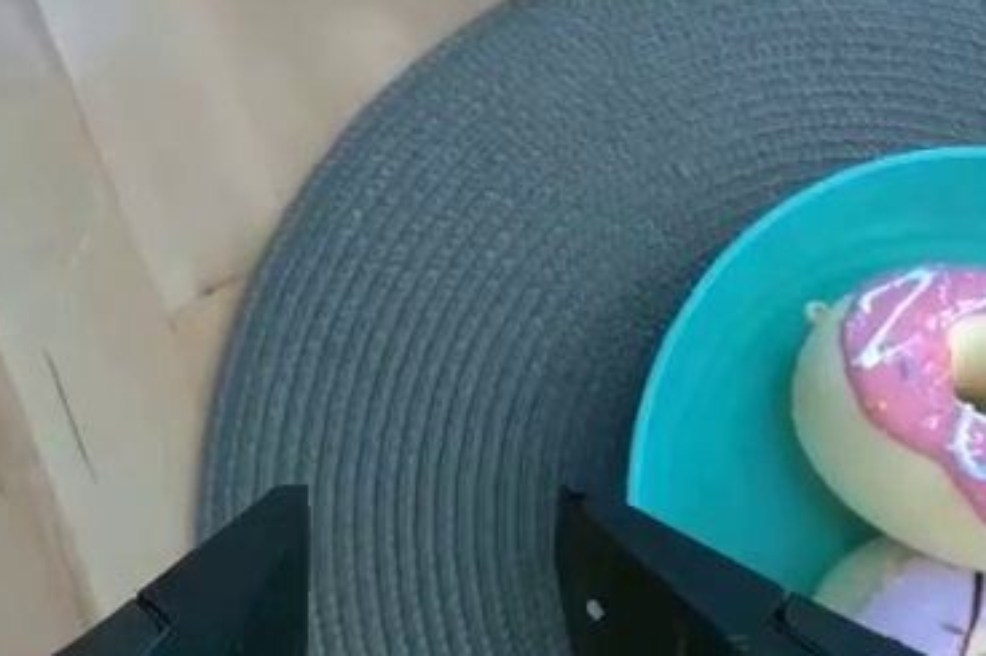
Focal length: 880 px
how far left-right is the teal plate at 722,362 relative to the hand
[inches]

3.2 in right, more or less.

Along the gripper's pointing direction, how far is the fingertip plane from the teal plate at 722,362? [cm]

11.8 cm forward.

